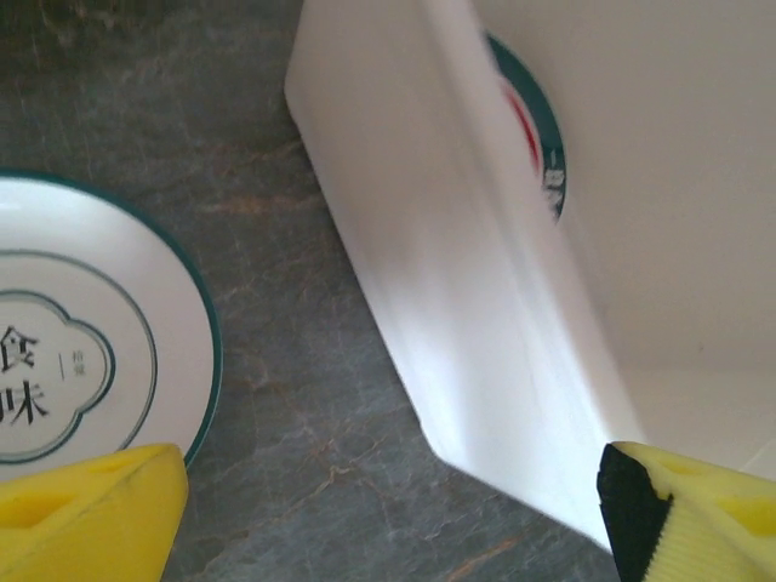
- Within the frame, could more equal-width items be lined up side by side to the right of the plastic bin at (656, 230) than to its left?
= no
- If the plate at (112, 338) were slid straight up to the top edge of the photo, would it still be in the right half?
= no
- A crop window starts centred on the image; to bring it closer to the plate at (112, 338), should it slide left or right?
= left
- If the image were mirrored left to right before planning, on which side, right or left, would the plastic bin at (656, 230) appear?
= left
